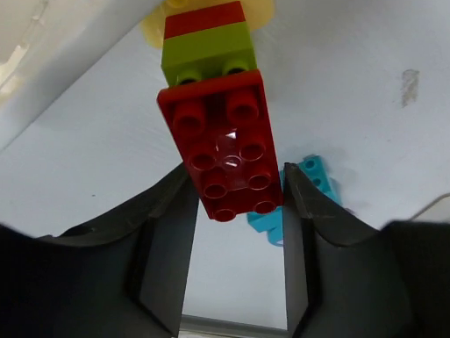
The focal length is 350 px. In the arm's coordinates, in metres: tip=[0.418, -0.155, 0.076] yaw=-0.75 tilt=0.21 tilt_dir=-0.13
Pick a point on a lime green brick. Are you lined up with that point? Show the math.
Lime green brick: pixel (208, 53)
Where the gripper would land: (236, 168)
Gap right in the picture ≈ -0.007 m
Gap up in the picture ≈ 0.059 m
Picture right, in the arm's axes = (cos(yaw), sin(yaw)) = (cos(-0.75), sin(-0.75)) = (0.732, -0.682)
Picture up, in the arm's axes = (-sin(yaw), cos(yaw)) = (0.682, 0.732)
Move = gap right × picture right + gap up × picture up = -0.007 × (0.732, -0.682) + 0.059 × (0.682, 0.732) = (0.035, 0.048) m
Target = tip + move = (0.418, -0.155) + (0.035, 0.048) = (0.453, -0.107) m
Length of the move = √(0.035² + 0.048²) = 0.059 m
Lined up (within 0.02 m)? 0.059 ≥ 0.02, so no
